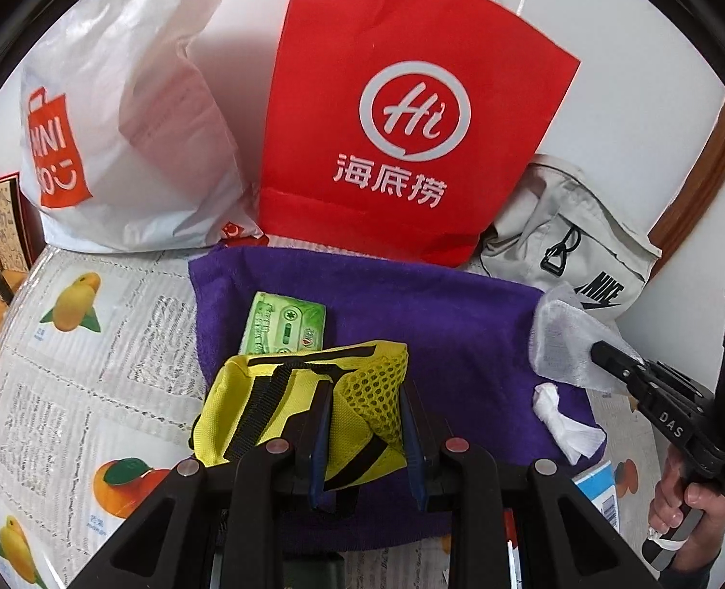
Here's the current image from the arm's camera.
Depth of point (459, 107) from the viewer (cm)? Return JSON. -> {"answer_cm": 18.6}
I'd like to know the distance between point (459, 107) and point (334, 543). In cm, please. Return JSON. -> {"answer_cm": 29.3}
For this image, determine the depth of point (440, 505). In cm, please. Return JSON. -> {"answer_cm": 6.0}
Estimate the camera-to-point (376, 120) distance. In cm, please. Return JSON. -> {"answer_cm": 20.0}
